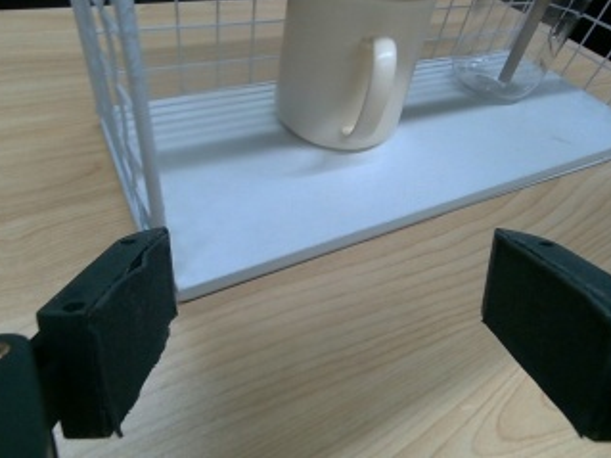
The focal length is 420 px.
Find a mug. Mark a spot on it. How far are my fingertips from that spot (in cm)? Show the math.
Where the fingertips would meet: pixel (322, 255), depth ≈ 11.4 cm
Mug: pixel (353, 37), depth ≈ 20.9 cm
Forward = object depth - fingertip depth = 20.9 - 11.4 = 9.5 cm
Right of the fingertips ≈ 2.4 cm
Down from the fingertips ≈ -10.4 cm
Distance = sqrt(forward^2 + right^2 + down^2) = sqrt(9.5^2 + 2.4^2 + (-10.4)^2) = 14.3 cm
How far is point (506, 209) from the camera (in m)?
0.273
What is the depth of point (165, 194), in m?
0.223
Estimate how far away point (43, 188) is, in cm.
23.4
